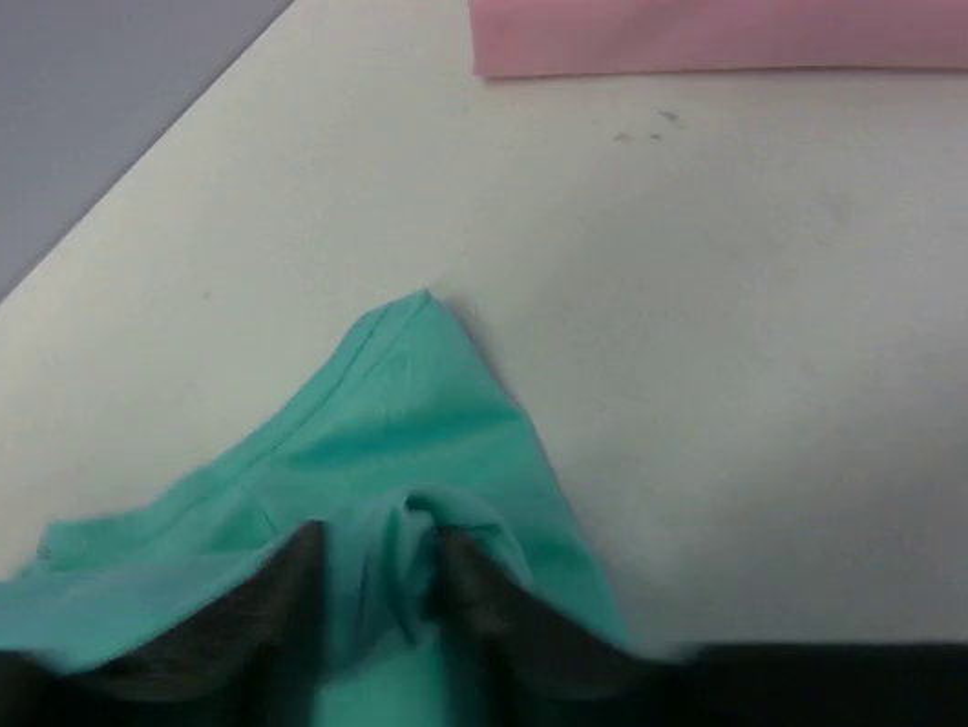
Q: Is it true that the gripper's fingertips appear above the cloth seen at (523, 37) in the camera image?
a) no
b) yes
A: a
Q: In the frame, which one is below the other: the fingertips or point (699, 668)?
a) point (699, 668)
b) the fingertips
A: a
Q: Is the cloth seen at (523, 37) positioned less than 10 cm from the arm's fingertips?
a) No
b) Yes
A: a
